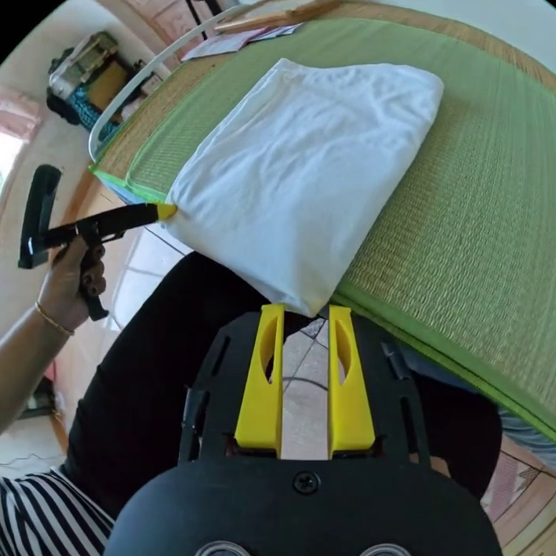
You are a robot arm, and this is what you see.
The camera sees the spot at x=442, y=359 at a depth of 22.7 centimetres.
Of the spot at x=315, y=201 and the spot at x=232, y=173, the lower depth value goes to the spot at x=315, y=201.
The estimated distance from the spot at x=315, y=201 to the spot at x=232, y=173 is 17.0 centimetres.
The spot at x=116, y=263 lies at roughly 161.8 centimetres from the camera.
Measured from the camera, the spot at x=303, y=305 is 26.9 centimetres away.
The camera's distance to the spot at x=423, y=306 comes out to 25.0 centimetres.
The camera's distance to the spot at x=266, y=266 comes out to 30.2 centimetres.
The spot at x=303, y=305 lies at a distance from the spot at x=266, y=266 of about 7.6 centimetres.
